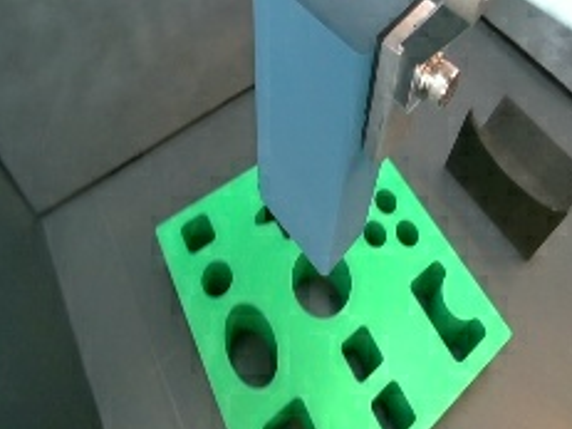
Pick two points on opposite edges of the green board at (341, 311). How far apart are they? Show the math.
True size ≈ 23.6 cm
Edge pixels: (203, 363), (463, 267)
Size in pixels = √((463 − 203)² + (363 − 267)²) = 277 px
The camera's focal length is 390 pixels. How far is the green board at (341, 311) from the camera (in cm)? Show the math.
Distance from the camera = focal length × true size / size in pixels = 390 × 23.6 / 277 = 33.2 cm
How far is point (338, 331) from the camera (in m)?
0.322
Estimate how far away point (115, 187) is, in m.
0.431
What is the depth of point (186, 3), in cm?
46.0
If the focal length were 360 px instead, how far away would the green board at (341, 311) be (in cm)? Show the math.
Distance from the camera = focal length × true size / size in pixels = 360 × 23.6 / 277 = 30.7 cm
